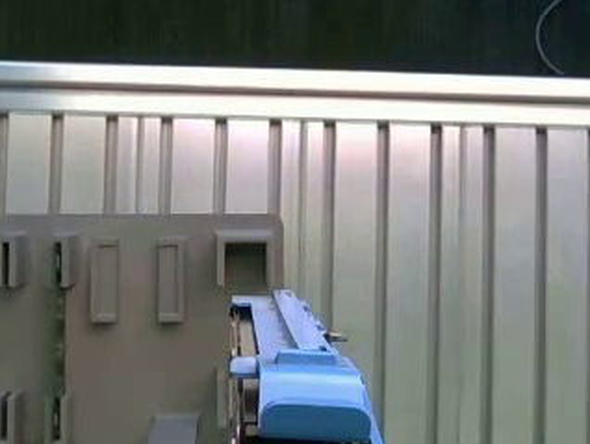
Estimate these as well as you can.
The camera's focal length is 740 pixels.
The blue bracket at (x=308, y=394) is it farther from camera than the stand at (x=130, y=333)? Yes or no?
no

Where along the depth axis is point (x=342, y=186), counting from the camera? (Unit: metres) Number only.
0.542

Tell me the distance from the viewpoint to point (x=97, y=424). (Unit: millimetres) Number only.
513

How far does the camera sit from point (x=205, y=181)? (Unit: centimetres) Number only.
53.0

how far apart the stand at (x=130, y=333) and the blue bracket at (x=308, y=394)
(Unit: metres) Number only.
0.421

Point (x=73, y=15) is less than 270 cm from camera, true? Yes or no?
yes

